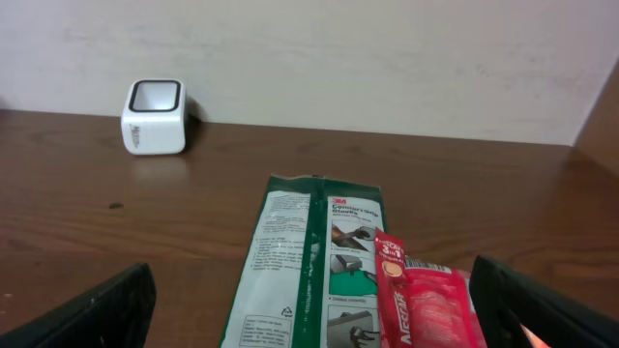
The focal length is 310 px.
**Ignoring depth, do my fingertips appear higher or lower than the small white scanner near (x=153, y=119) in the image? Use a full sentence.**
The fingertips are lower in the image.

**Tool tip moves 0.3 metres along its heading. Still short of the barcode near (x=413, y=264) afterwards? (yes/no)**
no

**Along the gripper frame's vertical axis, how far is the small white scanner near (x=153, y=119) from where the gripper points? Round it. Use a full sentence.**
The up/down move of the end effector in its own frame that lines it up with the small white scanner near (x=153, y=119) is 5 centimetres down.

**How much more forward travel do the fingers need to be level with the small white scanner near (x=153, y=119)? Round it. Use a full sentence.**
The remaining forward travel before the fingers are even with the small white scanner near (x=153, y=119) is 37 centimetres.

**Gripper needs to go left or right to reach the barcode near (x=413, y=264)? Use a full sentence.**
The barcode near (x=413, y=264) lies to the gripper's right.

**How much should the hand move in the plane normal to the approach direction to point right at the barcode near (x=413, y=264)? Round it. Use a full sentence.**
The alignment correction needed for the barcode near (x=413, y=264) in the end effector's frame is 10 centimetres right and 12 centimetres down.

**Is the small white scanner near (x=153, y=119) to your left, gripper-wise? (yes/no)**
yes

